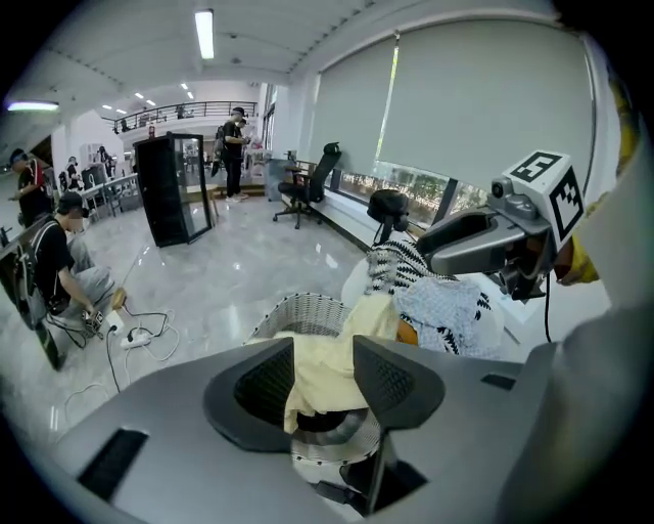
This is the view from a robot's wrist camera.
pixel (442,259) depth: 0.13 meters.
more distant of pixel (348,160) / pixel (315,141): Pixel (315,141).
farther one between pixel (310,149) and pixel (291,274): Pixel (310,149).
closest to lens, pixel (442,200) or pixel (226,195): Pixel (442,200).
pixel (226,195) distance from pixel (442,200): 3.50 meters.
